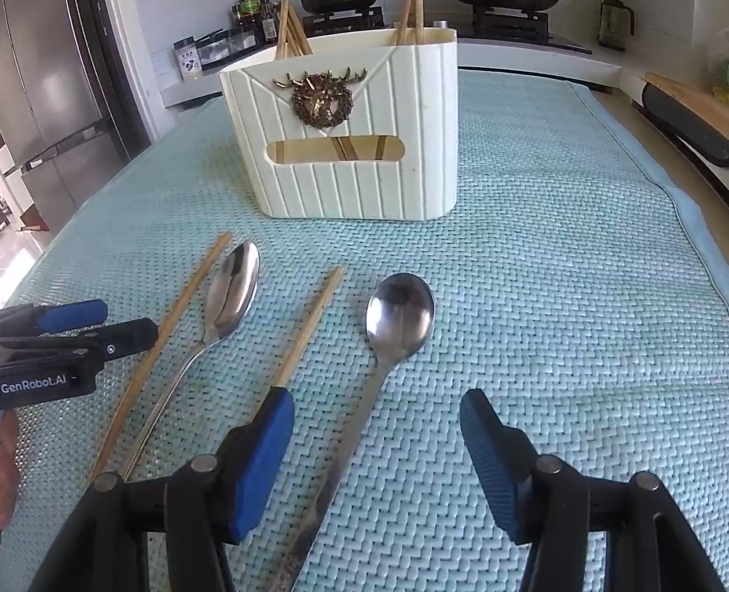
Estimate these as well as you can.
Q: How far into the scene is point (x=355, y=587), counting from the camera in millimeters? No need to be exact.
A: 105 millimetres
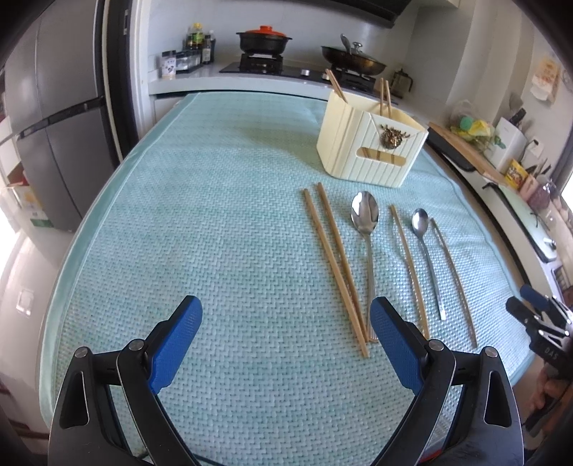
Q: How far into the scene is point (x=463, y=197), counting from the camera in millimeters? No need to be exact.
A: 431 millimetres
